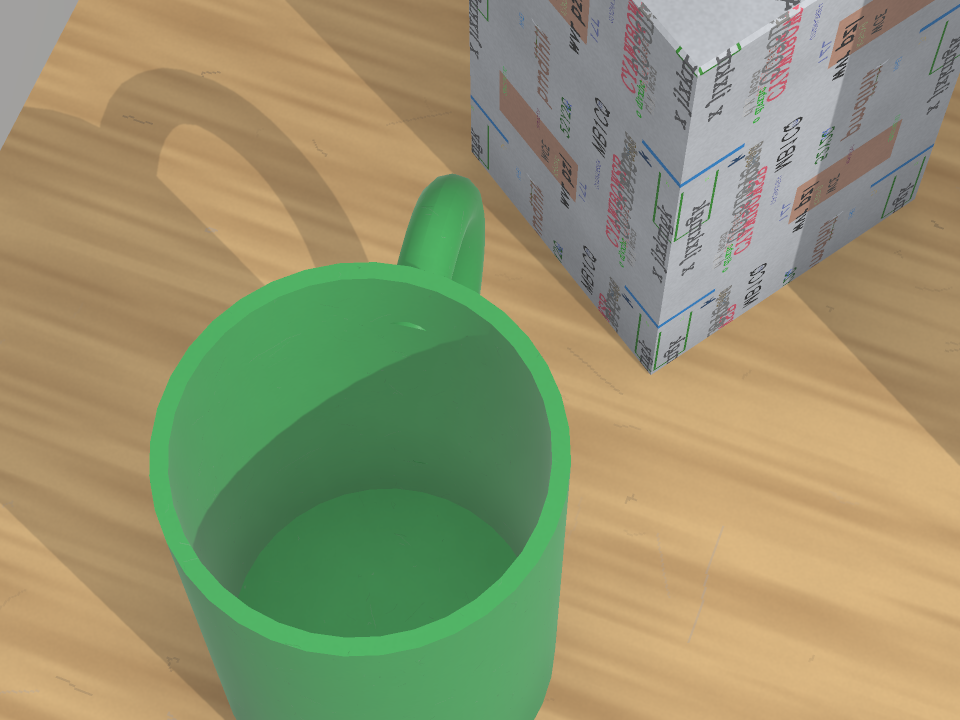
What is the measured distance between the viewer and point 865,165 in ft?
1.545

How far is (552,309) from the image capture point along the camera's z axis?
0.501 metres

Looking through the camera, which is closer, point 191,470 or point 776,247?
point 191,470

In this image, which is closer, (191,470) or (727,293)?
(191,470)

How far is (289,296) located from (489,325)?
0.033 meters

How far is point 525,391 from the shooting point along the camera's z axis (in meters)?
0.393

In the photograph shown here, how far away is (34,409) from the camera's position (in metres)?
0.493

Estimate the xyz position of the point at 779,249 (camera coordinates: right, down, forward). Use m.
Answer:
(0.060, -0.022, 0.480)

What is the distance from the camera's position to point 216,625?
1.253 feet

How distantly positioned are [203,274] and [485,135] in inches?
2.63

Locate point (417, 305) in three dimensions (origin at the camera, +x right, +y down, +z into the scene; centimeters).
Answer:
(-1.0, -0.9, 39.6)

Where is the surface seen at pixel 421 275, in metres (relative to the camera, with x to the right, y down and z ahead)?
(-0.010, -0.014, 0.390)

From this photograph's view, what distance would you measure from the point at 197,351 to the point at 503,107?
11.7cm

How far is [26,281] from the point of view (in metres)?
0.504

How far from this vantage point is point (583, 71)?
426mm

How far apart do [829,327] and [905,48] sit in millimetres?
85

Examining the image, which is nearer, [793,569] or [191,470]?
[191,470]

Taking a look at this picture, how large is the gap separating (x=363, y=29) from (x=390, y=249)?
55mm

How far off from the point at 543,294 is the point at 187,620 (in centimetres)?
10.1

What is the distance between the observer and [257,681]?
397 mm

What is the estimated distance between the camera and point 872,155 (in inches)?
18.45
